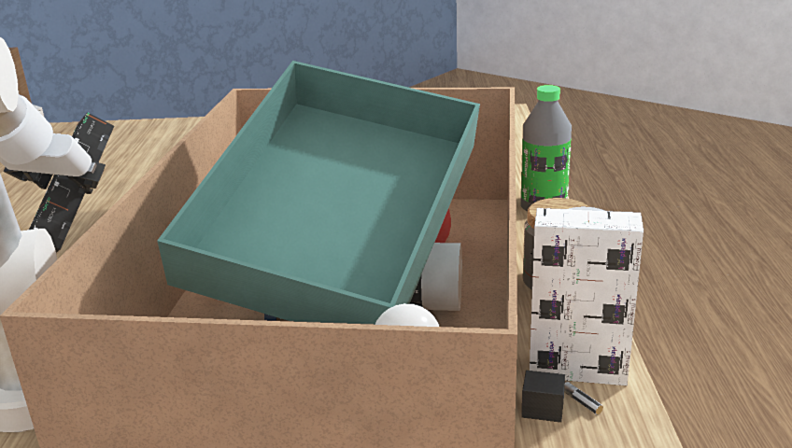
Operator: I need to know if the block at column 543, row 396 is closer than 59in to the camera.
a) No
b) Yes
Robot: b)
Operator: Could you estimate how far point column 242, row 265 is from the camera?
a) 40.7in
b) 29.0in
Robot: b)
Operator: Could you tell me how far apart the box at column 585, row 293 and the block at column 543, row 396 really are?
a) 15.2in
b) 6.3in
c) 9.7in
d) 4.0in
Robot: d)
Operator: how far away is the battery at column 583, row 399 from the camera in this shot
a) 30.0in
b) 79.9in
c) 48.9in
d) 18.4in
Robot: a)
